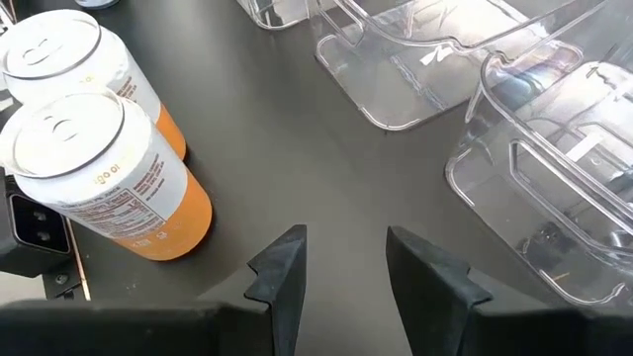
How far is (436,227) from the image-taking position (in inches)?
9.81

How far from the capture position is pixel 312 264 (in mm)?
242

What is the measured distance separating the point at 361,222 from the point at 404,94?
4.16 inches

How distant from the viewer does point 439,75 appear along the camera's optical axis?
0.235m

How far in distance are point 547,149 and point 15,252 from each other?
0.320 m

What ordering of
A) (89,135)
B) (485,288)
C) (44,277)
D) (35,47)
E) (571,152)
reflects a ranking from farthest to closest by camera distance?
(571,152) → (44,277) → (35,47) → (89,135) → (485,288)

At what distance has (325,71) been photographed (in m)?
0.333

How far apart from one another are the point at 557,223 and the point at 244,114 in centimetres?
26.1

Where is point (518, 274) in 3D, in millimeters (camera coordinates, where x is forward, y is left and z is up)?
(231, -146, -69)

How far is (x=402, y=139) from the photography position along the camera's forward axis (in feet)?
0.947

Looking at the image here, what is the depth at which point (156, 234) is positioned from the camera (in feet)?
0.653

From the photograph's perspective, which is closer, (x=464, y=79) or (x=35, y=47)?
(x=35, y=47)

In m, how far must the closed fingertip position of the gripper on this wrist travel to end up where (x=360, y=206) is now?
0.153

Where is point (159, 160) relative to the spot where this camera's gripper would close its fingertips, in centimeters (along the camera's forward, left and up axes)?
(6.5, 9.6, 2.9)

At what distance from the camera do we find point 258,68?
339 mm

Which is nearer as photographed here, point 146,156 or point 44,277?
point 146,156

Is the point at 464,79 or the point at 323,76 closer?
the point at 464,79

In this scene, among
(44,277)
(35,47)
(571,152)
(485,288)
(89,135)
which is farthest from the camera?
(571,152)

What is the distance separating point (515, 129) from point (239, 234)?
199 mm

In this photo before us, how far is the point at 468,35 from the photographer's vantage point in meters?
0.352

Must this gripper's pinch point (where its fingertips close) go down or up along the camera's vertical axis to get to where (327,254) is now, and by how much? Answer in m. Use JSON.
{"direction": "down", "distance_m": 0.039}

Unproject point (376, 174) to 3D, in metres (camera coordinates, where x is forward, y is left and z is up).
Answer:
(0.273, -0.050, 0.004)

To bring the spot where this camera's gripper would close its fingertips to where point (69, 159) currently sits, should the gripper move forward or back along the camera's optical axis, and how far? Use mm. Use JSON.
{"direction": "forward", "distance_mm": 34}

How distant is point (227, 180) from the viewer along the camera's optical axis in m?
0.276

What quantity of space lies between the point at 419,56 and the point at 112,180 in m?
0.190

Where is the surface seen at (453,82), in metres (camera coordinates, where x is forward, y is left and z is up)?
(0.255, -0.108, 0.077)

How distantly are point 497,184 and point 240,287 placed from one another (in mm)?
211
